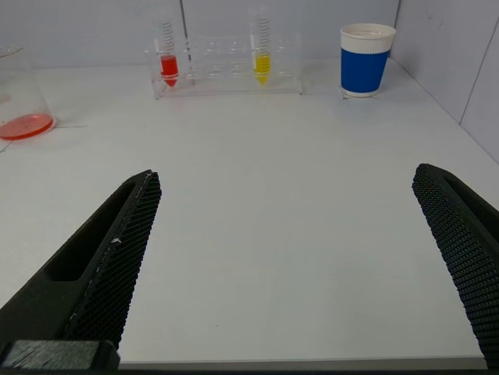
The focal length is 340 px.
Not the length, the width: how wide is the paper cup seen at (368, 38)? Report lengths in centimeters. Approximately 6.3cm.
